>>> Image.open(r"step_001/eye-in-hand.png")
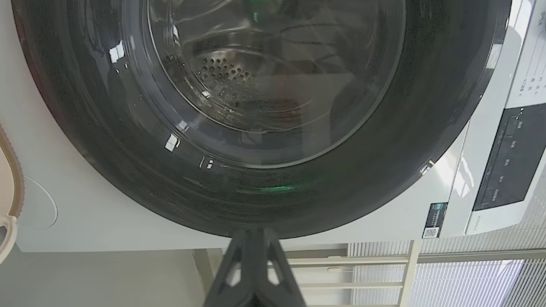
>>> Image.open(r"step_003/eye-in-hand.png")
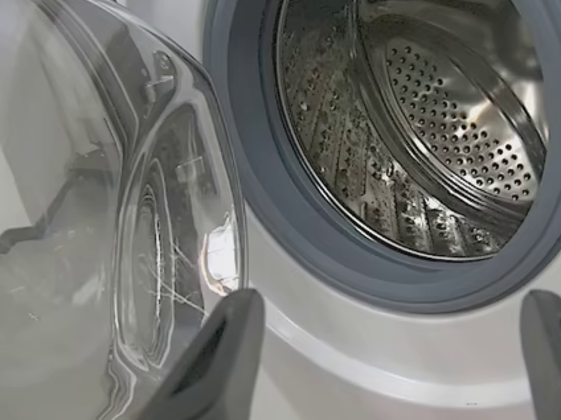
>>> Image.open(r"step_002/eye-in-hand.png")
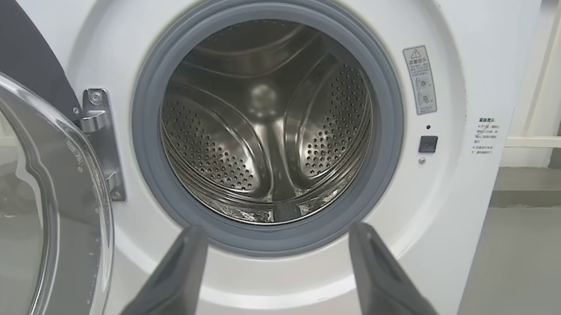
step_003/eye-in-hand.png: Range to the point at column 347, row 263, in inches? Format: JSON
{"result_in": 21.9}
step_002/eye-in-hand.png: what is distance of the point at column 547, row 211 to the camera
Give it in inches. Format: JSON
{"result_in": 50.9}
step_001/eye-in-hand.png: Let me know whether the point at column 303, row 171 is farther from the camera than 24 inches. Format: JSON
{"result": false}
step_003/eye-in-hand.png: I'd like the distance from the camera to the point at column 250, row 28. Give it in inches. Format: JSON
{"result_in": 21.1}
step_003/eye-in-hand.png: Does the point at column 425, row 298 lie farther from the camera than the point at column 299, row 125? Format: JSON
{"result": false}
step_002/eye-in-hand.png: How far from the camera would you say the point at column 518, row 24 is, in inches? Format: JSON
{"result_in": 15.8}
